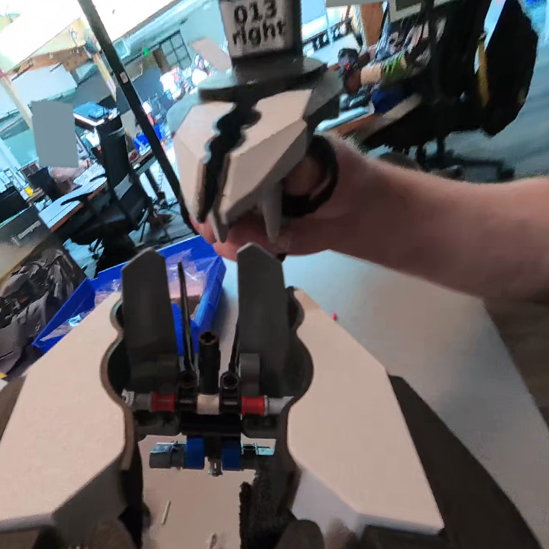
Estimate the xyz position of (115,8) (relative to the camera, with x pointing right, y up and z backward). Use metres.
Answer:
(-2.139, 3.432, -5.134)

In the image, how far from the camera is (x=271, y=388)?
121mm

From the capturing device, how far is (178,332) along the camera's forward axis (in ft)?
1.474

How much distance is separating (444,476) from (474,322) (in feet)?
1.331

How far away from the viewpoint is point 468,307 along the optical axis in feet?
1.495

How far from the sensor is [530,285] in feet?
1.176

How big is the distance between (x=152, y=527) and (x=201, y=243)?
0.459 metres

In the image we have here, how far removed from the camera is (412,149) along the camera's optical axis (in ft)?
7.704

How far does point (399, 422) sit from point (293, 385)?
0.035m

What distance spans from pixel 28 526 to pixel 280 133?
0.515 ft

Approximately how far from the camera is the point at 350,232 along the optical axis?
0.301 metres

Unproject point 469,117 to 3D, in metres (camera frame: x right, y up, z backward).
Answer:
(0.809, 0.655, -1.928)

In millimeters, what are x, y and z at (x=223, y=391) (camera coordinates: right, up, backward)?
(-18, -39, -119)

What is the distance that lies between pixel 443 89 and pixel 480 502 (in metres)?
2.062

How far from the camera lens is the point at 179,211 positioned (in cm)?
342.9

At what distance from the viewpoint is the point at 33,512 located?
5.0 centimetres

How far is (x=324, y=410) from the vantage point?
80 millimetres
